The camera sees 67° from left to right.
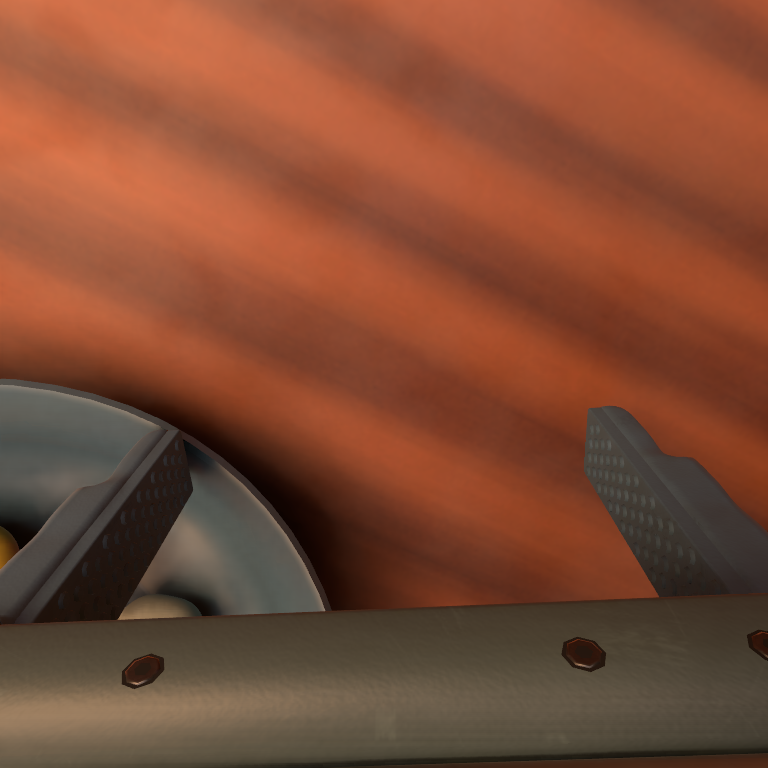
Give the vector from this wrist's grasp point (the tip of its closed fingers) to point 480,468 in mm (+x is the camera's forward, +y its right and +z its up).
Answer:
(26, 31, -9)

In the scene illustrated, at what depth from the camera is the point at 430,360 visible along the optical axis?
17.6 centimetres

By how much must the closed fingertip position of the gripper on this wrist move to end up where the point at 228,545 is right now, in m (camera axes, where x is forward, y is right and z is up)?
(0.030, -0.052, -0.035)

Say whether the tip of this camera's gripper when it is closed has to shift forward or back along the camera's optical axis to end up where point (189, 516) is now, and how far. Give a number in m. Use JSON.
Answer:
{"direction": "forward", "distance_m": 0.031}

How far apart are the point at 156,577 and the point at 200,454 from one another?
6.2cm

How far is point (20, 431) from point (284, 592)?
92 millimetres

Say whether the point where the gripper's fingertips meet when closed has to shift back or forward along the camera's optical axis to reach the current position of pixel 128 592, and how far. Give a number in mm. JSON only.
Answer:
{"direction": "back", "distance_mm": 36}

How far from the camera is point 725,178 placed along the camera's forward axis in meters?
0.155

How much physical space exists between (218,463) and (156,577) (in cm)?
6.2

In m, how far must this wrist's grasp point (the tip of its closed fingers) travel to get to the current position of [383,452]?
0.025

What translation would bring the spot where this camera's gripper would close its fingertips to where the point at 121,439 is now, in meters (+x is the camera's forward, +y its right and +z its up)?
(0.011, -0.078, 0.002)

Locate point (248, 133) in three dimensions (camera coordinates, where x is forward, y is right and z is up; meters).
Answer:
(0.154, -0.036, 0.066)

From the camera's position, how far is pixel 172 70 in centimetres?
14.9

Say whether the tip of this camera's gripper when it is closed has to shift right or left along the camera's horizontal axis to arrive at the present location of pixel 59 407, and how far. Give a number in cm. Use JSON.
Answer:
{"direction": "left", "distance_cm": 9.0}

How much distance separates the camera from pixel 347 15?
0.470 feet

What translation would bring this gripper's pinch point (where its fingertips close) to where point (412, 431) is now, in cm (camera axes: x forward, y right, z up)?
(2.2, 0.9, 0.3)

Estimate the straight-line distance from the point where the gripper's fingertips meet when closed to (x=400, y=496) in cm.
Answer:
3.7

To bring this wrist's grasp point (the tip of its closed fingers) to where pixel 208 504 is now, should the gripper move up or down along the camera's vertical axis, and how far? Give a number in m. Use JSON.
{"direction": "down", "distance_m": 0.020}

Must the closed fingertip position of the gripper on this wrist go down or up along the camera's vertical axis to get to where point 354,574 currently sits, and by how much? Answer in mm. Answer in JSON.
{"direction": "down", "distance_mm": 49}

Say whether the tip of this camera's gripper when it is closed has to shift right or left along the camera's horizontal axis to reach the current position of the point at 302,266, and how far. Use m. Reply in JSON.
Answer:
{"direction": "left", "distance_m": 0.023}
